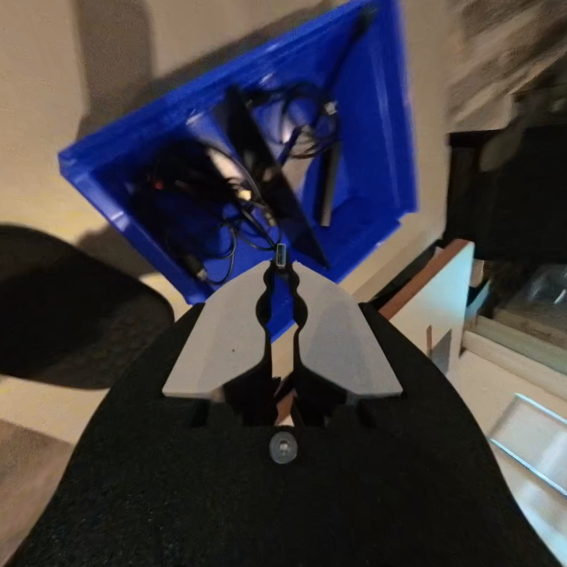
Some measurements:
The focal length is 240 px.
From the viewpoint of this photo, the spot at pixel (9, 553) is 102.7 cm away.
The distance from the spot at pixel (495, 326) to the spot at pixel (358, 330) is 435.1 cm.
From the lens, the spot at pixel (22, 121) is about 17.8 cm away.
Between the spot at pixel (495, 326) and the spot at pixel (358, 330), the one that comes first in depth is the spot at pixel (358, 330).
The camera is separated from the spot at pixel (309, 23) by 16.6 cm.
By my estimate, the spot at pixel (51, 94) is 18.1 cm from the camera.
